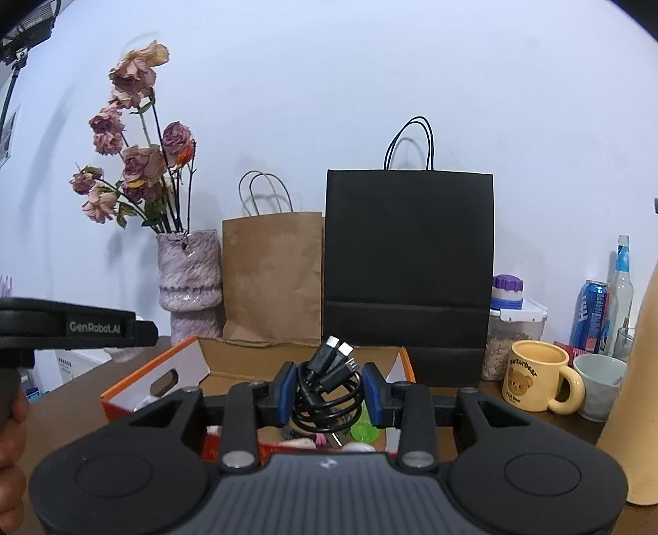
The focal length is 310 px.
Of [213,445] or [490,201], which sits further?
[490,201]

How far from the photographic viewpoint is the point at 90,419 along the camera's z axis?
0.30m

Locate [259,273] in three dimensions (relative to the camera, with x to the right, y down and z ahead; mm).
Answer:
(-126, -42, 533)

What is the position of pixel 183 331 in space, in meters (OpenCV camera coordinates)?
(-0.284, 0.065, 0.540)

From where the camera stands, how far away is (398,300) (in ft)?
1.45

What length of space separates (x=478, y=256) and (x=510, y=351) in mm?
147

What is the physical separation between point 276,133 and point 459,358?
0.53 m

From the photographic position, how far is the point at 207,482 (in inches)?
1.85

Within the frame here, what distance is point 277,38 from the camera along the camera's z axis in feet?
1.59

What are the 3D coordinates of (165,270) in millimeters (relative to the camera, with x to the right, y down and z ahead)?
(-306, -50, 506)

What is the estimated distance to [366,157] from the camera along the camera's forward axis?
513 millimetres

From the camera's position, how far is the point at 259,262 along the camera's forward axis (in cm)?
53.3

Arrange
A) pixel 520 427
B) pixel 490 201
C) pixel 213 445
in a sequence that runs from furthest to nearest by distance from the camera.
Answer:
pixel 490 201
pixel 213 445
pixel 520 427

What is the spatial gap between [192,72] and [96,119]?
0.33 metres

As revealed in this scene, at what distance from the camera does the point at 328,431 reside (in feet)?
0.42

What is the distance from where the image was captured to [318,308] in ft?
1.69

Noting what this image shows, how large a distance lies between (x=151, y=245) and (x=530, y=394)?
826 mm

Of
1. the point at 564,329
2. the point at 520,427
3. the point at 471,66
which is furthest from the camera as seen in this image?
the point at 564,329

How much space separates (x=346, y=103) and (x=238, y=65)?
28.1cm

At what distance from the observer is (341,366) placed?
147 millimetres

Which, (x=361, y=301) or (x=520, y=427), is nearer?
(x=520, y=427)

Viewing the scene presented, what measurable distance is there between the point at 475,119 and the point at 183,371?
0.66m

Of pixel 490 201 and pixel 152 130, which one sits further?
pixel 152 130
